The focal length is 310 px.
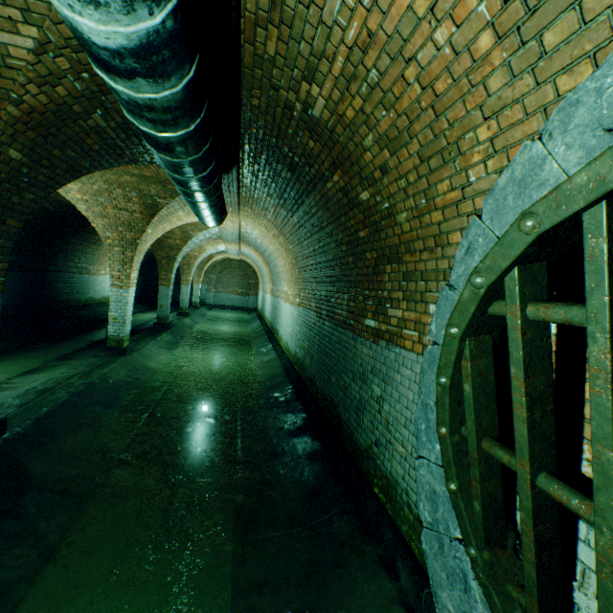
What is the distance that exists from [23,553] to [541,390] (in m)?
4.34

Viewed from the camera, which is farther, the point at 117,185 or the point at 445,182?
the point at 117,185

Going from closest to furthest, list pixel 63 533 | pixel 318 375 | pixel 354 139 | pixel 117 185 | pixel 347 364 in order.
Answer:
pixel 354 139 < pixel 63 533 < pixel 347 364 < pixel 318 375 < pixel 117 185

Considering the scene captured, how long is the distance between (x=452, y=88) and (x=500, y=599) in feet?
8.99

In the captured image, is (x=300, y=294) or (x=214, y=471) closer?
(x=214, y=471)

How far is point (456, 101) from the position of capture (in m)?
1.81

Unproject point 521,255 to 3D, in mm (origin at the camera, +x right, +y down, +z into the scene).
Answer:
(786, -187, 1120)

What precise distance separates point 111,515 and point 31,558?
0.80 m

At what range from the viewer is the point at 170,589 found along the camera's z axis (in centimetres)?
277

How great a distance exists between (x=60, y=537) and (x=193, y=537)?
4.15 ft

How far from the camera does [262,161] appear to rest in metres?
4.81

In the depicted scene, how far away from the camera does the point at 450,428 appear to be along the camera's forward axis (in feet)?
5.58

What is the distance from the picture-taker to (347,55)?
221 cm

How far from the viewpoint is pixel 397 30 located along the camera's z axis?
1.82 m

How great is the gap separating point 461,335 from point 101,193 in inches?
329

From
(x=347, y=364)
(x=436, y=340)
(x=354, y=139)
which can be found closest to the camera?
(x=436, y=340)

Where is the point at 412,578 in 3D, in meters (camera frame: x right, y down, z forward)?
(0.84, 2.16, 2.43)

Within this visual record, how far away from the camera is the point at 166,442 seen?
5.17 m

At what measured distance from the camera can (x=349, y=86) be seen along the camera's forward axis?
2.43 meters

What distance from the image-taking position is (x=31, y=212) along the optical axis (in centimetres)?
399

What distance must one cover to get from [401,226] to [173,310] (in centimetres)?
2315

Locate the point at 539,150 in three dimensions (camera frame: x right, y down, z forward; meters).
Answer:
(0.99, -0.66, 1.30)
